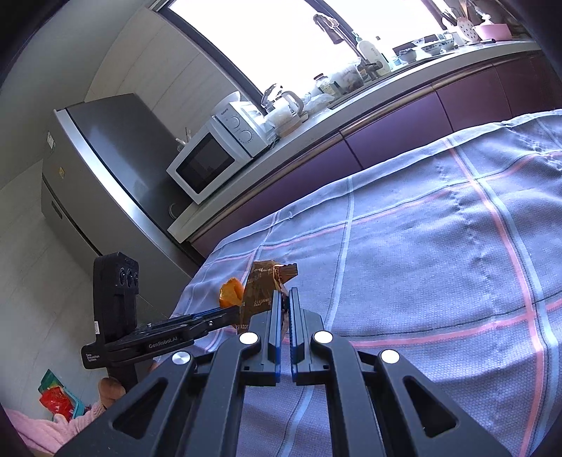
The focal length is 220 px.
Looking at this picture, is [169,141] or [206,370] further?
[169,141]

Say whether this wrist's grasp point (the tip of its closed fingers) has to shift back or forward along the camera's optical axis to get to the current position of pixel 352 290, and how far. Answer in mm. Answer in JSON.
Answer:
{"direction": "forward", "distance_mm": 56}

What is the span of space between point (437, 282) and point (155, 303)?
1.322 meters

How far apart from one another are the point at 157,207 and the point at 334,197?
0.830 m

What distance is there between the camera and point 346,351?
69 mm

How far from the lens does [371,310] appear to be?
0.157 meters

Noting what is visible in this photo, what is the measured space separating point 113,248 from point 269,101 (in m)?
1.089

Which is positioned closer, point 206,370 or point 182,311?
point 206,370

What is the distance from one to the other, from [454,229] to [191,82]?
1.369 metres

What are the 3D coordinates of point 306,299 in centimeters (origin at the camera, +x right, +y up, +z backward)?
(2.4, -5.8, -21.7)

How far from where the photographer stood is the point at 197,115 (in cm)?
103.1

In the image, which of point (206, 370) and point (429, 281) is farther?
point (429, 281)

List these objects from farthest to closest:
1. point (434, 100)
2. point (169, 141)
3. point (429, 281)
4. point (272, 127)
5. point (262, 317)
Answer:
1. point (169, 141)
2. point (272, 127)
3. point (434, 100)
4. point (429, 281)
5. point (262, 317)

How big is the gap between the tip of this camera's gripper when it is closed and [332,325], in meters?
0.067

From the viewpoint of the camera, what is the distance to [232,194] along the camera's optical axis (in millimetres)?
696

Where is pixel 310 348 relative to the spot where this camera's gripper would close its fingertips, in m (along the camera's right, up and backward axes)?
(0.010, -0.004, 0.053)

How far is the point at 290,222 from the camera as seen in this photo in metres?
0.366

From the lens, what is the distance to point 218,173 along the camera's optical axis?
86.6 cm

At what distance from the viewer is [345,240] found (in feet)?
0.795

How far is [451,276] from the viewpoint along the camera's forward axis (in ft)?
0.402

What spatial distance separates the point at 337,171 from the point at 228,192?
35.6 cm

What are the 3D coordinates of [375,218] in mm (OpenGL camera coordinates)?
(107, 29, -232)

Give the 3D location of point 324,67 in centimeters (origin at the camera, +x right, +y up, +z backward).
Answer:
(22.7, 96.1, -87.2)

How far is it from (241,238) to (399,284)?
14.37 inches

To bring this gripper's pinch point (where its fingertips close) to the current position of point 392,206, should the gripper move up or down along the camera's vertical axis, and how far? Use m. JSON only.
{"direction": "up", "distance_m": 0.079}

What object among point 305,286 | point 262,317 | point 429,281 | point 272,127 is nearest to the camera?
point 262,317

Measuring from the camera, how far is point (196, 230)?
821 mm
